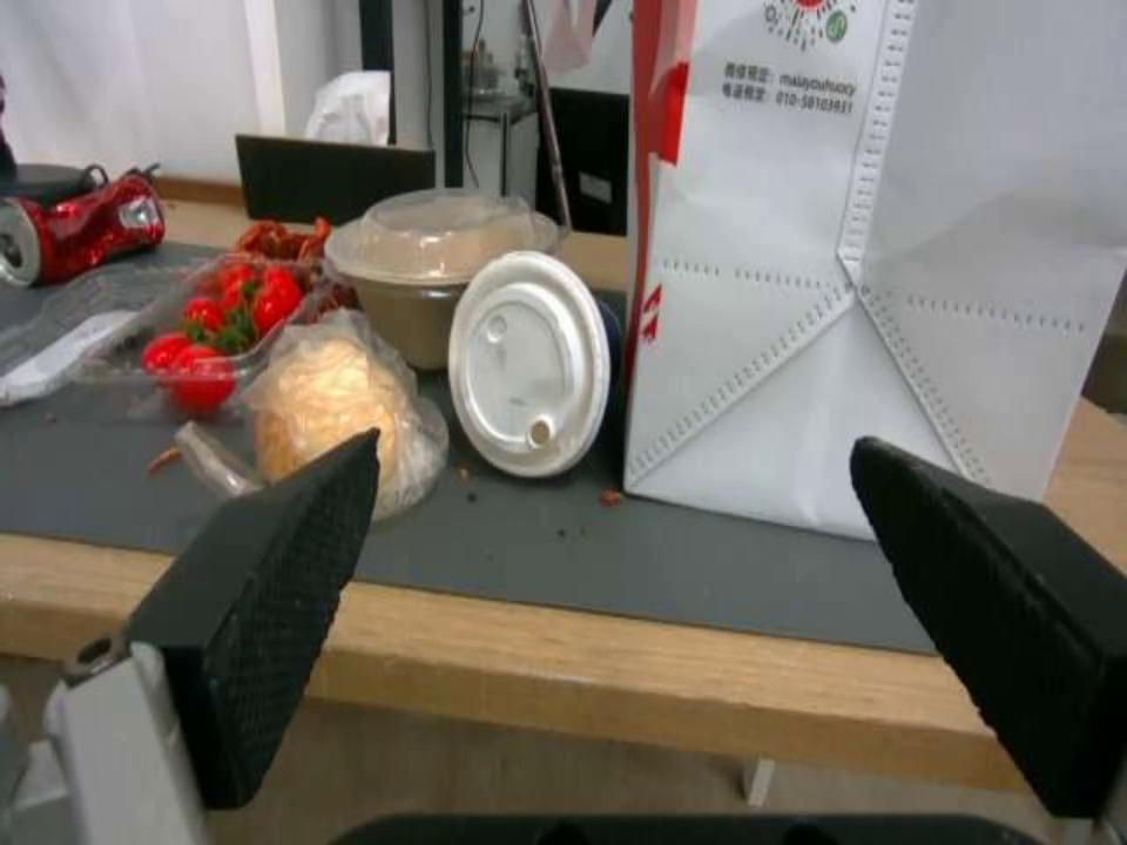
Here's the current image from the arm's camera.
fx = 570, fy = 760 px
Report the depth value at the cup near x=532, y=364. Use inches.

11.7

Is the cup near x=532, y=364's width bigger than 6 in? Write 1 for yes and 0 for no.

0

